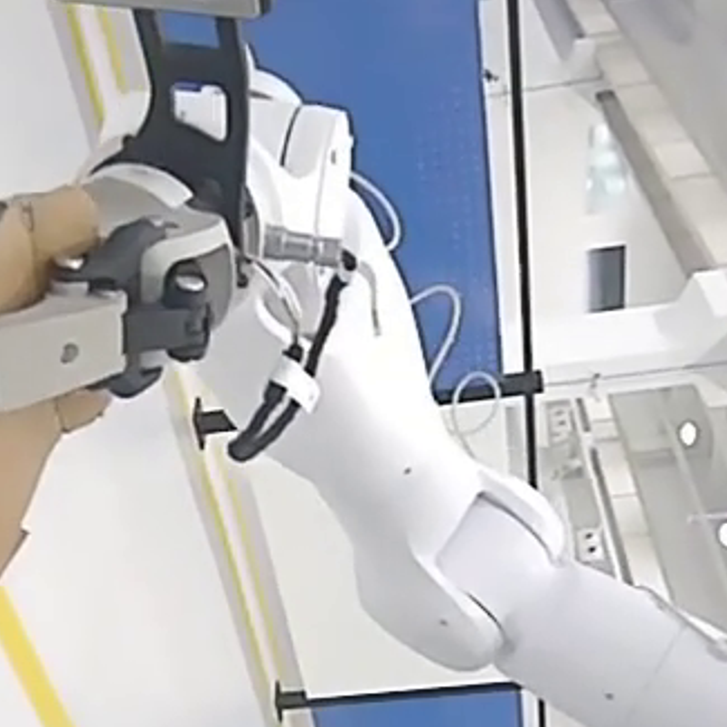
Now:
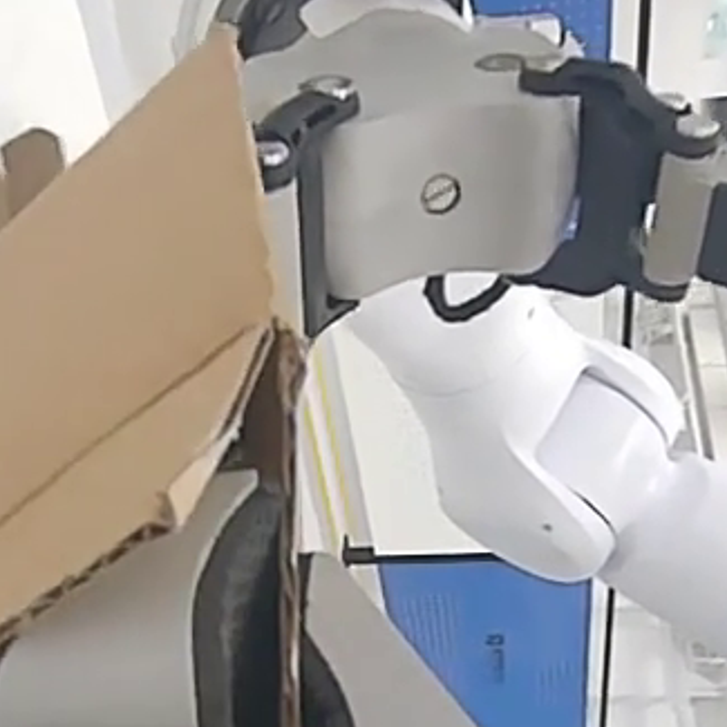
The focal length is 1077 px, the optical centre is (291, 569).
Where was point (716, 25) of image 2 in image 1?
[596, 184]
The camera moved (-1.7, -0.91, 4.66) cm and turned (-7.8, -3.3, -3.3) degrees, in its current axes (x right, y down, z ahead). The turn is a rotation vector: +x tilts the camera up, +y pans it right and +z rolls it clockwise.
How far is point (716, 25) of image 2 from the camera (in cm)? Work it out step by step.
In image 1: (596, 184)
Lens distortion: too large to triangulate
Depth by eye ≈ 608.2 cm
